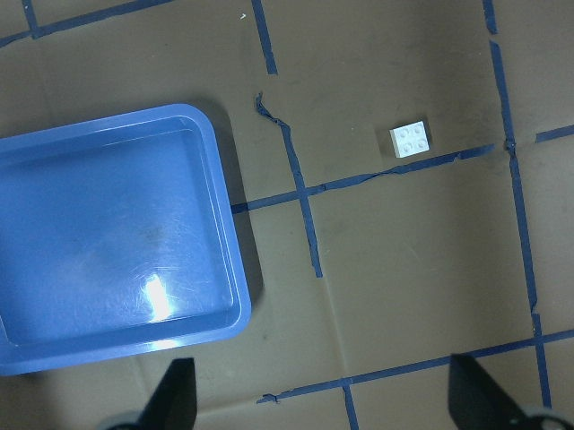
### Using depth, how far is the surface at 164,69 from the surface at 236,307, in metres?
Somewhere around 0.280 m.

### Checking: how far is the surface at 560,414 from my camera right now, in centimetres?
Looks like 51.2 cm.

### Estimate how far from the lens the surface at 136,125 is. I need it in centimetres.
The depth is 43.8 cm.

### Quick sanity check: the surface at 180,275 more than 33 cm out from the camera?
yep

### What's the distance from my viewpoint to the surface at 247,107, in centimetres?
Somewhere near 46.0 cm.

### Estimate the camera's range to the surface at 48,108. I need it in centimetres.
It's 46.7 cm away.

